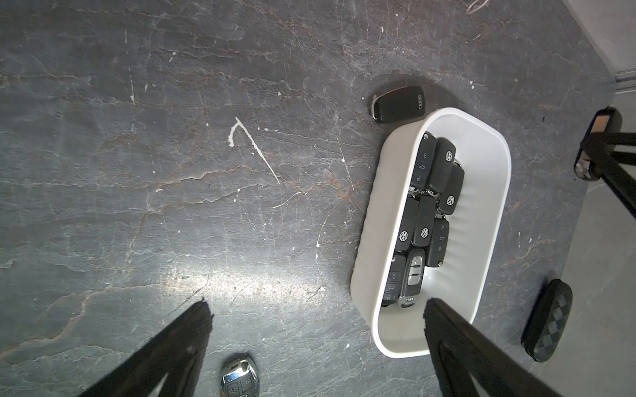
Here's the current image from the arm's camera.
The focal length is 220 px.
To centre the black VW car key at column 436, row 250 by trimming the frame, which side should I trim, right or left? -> left
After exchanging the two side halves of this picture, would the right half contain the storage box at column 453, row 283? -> no
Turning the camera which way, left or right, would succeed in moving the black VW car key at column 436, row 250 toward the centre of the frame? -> right
